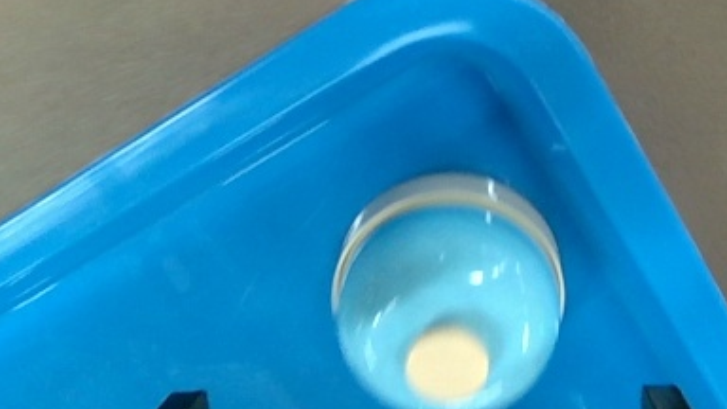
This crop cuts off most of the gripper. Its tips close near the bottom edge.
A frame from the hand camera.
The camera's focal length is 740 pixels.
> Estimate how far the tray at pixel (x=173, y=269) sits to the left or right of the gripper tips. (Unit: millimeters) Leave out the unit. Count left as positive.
77
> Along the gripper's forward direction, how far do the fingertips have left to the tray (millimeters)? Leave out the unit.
54
